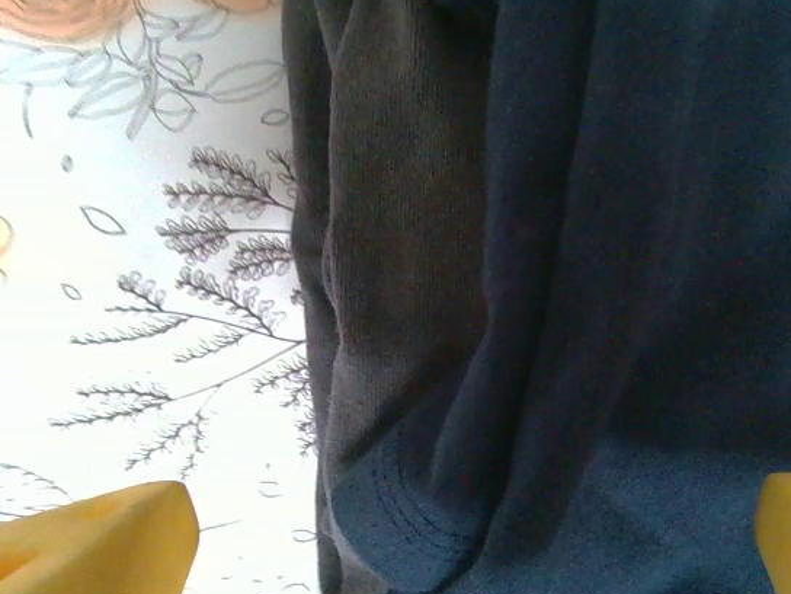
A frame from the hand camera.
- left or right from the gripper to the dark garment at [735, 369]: right
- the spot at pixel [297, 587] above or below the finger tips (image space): below
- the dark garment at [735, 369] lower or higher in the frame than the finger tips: higher
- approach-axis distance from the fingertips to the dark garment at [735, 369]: 0.013 metres
